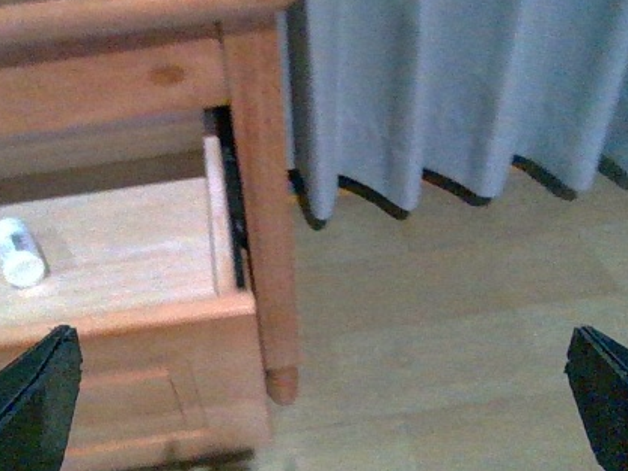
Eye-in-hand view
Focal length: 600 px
Guess how far the surface at (199, 404) is from the lens. Answer in m. Tell me briefly.
Answer:
The surface at (199, 404) is at a depth of 0.382 m.
I'd like to know which is nearer the camera: the surface at (591, 423) or the surface at (473, 456). Use a full sentence.
Answer:
Of the surface at (591, 423) and the surface at (473, 456), the one in front from the camera's view is the surface at (591, 423).
How far away from the viewer does the surface at (362, 420) sit? Answer in m. Use a full sentence.
Answer:
Relative to the camera, the surface at (362, 420) sits at a depth of 0.704 m.
